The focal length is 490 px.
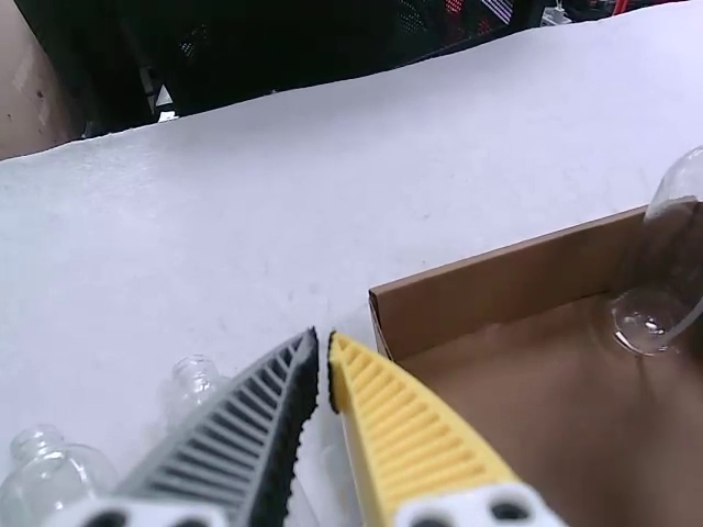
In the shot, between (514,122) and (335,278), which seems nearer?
(335,278)

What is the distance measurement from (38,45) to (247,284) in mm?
629

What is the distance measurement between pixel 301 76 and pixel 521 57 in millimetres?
212

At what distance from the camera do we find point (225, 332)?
0.260 meters

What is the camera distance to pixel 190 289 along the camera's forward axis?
11.13 inches

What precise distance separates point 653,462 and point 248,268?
215 mm

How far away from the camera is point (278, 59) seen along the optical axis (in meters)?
0.486

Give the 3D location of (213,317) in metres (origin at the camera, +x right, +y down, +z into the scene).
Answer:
(-0.073, 0.029, 0.267)

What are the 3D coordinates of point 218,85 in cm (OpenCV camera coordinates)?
(-12.5, -17.1, 47.3)

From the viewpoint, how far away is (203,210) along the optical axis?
0.330 m

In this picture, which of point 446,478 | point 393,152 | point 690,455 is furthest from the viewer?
point 393,152

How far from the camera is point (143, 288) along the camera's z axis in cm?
28.7

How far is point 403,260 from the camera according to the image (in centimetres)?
28.3

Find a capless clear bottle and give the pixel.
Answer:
[192, 378]

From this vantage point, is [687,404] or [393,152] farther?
[393,152]

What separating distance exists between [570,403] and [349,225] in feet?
0.518

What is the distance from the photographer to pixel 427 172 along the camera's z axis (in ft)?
1.104

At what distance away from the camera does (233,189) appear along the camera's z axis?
13.52 inches
